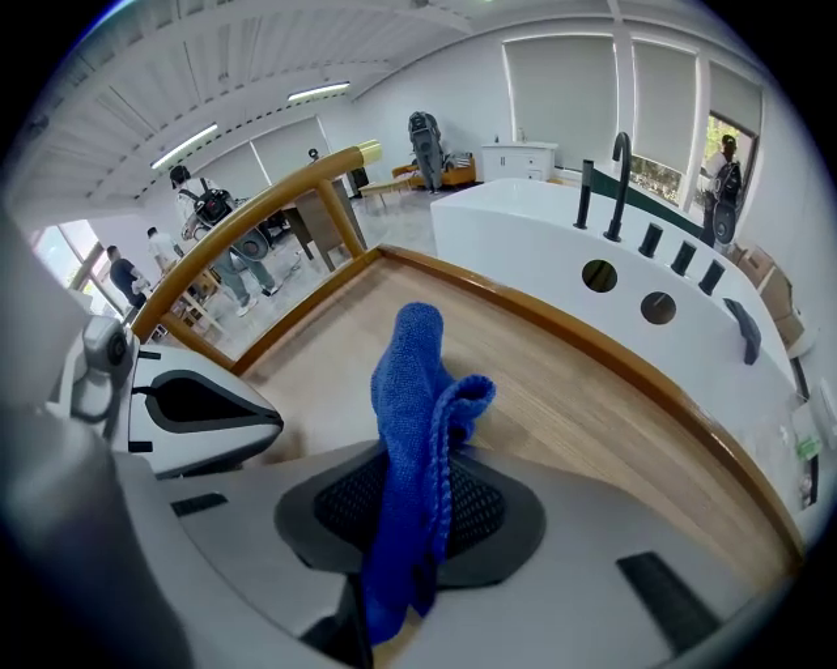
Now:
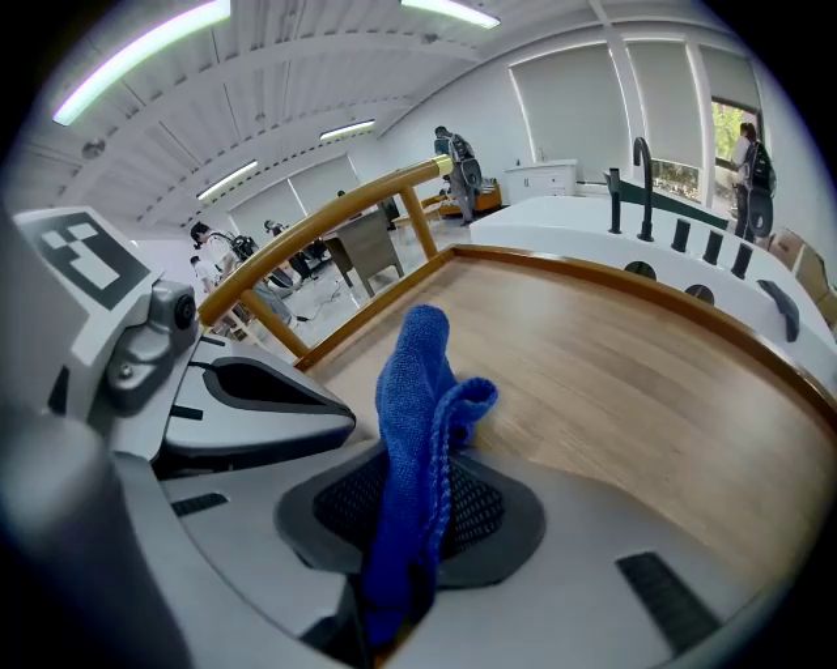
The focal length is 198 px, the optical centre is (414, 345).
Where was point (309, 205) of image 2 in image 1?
[271, 171]
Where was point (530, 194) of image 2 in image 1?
[504, 173]
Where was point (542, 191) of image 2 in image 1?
[517, 172]
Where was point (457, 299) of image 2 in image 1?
[363, 320]
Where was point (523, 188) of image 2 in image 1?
[499, 167]
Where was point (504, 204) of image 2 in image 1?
[477, 180]
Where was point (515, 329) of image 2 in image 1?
hidden
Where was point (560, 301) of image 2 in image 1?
[466, 336]
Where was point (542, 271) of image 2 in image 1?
[461, 289]
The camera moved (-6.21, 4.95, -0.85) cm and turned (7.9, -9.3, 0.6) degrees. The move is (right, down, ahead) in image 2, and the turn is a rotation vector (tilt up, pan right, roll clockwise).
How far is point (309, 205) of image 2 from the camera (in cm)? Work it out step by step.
In image 1: (271, 171)
Lens distortion: too large to triangulate
Estimated depth ≈ 395.1 cm
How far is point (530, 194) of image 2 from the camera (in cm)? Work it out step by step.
In image 1: (504, 173)
Lens distortion: too large to triangulate
Estimated depth ≈ 226.3 cm
